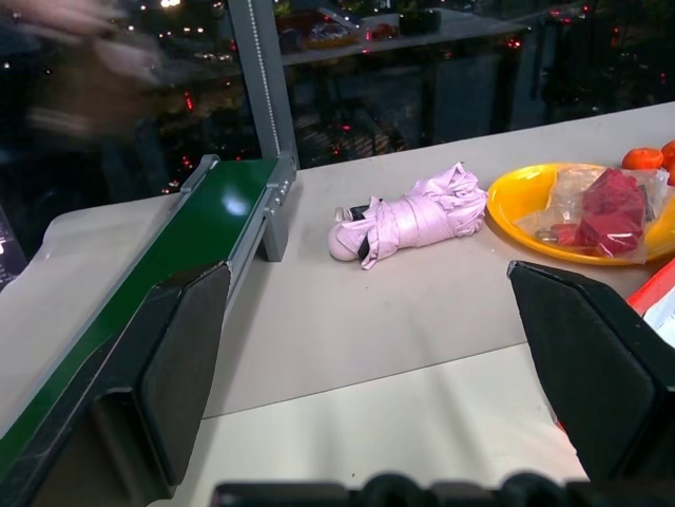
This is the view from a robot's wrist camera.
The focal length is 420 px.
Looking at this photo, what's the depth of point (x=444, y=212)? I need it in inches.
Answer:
Maybe 16.2 inches.
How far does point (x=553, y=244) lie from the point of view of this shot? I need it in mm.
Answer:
It's about 398 millimetres away.
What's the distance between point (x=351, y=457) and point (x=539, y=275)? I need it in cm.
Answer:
Roughly 21.5 centimetres in a straight line.
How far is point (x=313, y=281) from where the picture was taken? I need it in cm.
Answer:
The depth is 41.1 centimetres.
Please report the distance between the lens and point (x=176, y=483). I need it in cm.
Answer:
Looks like 7.0 centimetres.
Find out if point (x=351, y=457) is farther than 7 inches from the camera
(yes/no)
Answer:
yes
